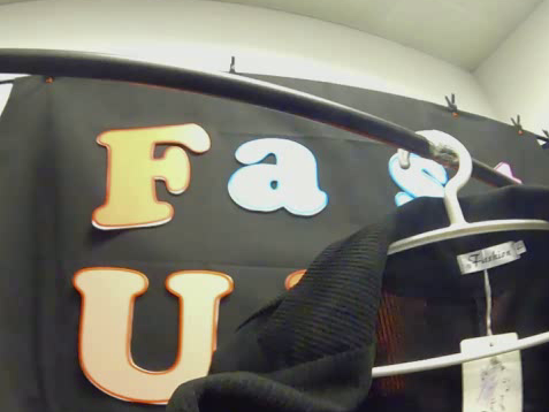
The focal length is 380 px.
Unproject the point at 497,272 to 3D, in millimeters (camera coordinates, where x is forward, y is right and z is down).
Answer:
(235, 169, 47)

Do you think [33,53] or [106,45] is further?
[106,45]

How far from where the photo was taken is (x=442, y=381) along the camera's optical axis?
0.202m

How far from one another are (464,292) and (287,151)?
71.9cm

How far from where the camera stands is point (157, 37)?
129.1 cm

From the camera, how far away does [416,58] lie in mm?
1803

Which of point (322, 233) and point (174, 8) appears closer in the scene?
point (322, 233)

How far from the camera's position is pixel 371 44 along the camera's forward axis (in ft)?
5.607

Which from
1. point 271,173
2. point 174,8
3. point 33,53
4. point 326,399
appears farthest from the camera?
point 174,8

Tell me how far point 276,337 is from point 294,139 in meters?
0.817

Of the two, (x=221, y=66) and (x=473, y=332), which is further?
(x=221, y=66)

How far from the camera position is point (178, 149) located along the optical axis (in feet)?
2.871

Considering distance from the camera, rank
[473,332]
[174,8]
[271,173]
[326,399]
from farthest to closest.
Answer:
[174,8], [271,173], [473,332], [326,399]

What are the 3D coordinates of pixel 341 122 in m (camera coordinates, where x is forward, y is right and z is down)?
(0.259, 0.050, -0.069)

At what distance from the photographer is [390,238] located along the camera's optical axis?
0.741 ft

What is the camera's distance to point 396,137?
0.274 m

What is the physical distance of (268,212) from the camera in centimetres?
82.2

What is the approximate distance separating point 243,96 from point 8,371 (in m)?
0.824

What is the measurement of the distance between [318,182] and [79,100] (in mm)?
734

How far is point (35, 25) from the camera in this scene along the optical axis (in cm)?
121.6

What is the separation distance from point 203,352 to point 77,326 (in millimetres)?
286

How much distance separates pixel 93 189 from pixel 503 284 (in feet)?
2.721

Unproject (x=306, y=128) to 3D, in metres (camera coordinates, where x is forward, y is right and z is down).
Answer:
(0.967, 0.091, -0.236)
